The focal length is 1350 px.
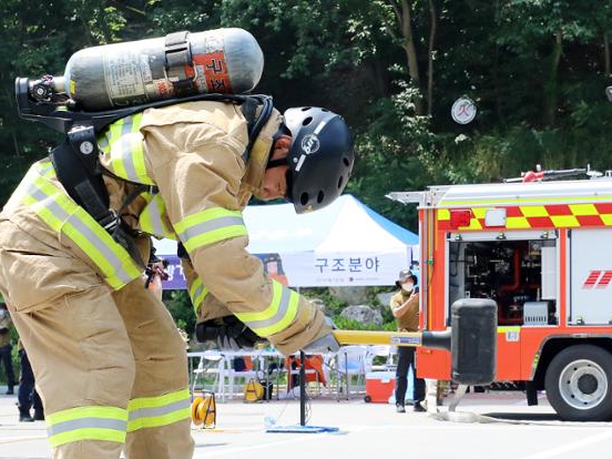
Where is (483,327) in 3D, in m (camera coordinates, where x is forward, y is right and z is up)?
(5.28, 0.69, -0.38)

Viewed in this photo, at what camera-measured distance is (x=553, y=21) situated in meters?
29.5

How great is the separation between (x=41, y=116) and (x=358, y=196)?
25473mm

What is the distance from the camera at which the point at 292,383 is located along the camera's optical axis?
19392 mm

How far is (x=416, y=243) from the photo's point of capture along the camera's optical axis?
19820 mm

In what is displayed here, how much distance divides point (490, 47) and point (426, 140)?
3.22 m

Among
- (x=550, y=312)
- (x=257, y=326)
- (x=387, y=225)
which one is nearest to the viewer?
(x=257, y=326)

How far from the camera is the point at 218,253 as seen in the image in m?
4.72

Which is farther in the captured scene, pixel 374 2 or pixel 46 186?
pixel 374 2

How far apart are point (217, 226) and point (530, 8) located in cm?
2625

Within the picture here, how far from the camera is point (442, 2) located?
34.4 m

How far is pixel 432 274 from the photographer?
591 inches

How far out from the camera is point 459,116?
102 ft

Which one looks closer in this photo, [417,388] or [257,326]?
[257,326]

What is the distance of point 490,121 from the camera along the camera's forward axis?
108ft

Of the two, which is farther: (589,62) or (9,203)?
(589,62)

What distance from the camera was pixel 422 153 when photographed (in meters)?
31.7

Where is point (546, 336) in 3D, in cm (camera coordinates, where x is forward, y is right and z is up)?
(1453, 258, -115)

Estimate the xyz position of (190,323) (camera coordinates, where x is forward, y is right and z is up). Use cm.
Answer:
(2965, -253, -205)

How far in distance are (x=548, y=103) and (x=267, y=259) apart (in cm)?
1456

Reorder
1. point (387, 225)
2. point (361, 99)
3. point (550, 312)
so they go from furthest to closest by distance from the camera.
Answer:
1. point (361, 99)
2. point (387, 225)
3. point (550, 312)

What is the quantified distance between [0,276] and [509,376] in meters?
9.89

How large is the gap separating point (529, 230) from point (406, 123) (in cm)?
1782
